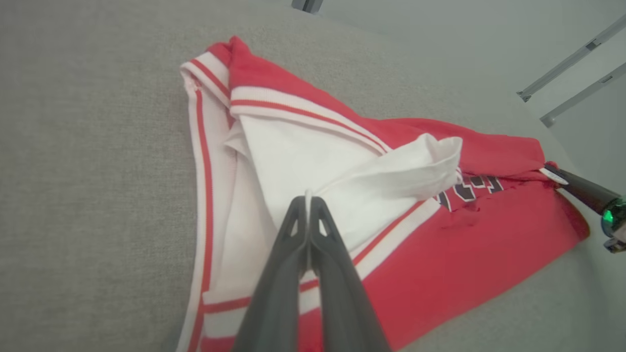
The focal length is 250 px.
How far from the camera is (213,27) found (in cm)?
20.6

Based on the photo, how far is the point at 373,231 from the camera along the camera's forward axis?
5.39 inches

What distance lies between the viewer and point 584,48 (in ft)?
2.677

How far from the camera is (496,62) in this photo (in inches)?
32.36

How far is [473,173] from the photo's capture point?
0.232 m

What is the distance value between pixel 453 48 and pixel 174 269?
90.3cm

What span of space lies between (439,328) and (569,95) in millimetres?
1222

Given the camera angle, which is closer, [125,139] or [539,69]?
[125,139]

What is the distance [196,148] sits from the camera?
138 mm

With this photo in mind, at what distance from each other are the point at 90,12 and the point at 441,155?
250 mm

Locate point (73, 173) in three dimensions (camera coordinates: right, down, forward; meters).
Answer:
(-0.112, -0.001, 0.112)

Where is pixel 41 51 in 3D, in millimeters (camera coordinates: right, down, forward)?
(-157, -73, 136)

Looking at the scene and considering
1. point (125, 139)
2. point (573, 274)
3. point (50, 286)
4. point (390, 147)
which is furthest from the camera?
point (573, 274)

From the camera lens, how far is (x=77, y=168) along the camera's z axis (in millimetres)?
113

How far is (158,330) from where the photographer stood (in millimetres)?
98

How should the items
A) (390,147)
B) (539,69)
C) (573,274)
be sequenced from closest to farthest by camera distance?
(390,147) → (573,274) → (539,69)

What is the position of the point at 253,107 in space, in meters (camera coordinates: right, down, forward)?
(-0.030, -0.034, 0.127)

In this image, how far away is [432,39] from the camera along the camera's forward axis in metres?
0.704

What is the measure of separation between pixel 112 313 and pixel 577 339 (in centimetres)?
38.4

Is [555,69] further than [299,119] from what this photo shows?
Yes

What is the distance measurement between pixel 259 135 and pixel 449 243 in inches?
6.11

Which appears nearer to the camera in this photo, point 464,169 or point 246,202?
point 246,202

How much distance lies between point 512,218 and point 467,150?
7.8 cm
